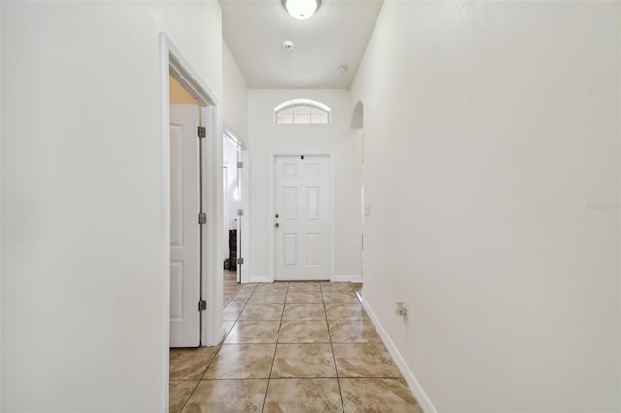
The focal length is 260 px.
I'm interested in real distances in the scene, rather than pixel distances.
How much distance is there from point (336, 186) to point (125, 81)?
3.19 m

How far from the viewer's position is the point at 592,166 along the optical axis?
628 mm

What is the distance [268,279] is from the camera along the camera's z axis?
4004mm

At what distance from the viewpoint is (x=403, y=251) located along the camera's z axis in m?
1.81

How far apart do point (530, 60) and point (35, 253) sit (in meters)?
1.54

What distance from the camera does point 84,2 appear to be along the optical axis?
861mm

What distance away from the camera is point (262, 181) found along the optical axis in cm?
403

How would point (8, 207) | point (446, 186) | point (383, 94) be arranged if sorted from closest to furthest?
point (8, 207), point (446, 186), point (383, 94)

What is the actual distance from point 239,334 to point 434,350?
67.0 inches

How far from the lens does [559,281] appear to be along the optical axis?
707mm

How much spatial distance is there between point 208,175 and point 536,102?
80.3 inches

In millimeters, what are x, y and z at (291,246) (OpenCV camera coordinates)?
(-300, 639, 4117)

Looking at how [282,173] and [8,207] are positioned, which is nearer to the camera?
[8,207]

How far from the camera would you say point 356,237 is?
4055 millimetres

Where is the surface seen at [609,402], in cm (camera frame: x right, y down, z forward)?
(70, 46, 60)

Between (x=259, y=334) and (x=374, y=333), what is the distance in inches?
41.3

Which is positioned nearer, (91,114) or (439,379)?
(91,114)

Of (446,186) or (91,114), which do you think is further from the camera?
(446,186)

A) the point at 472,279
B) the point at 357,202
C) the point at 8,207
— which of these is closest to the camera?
the point at 8,207

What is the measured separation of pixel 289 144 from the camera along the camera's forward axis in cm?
402

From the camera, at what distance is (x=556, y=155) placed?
27.9 inches

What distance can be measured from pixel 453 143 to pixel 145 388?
1.81 metres

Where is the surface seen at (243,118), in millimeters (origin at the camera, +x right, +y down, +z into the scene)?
(-940, -1224, 3619)
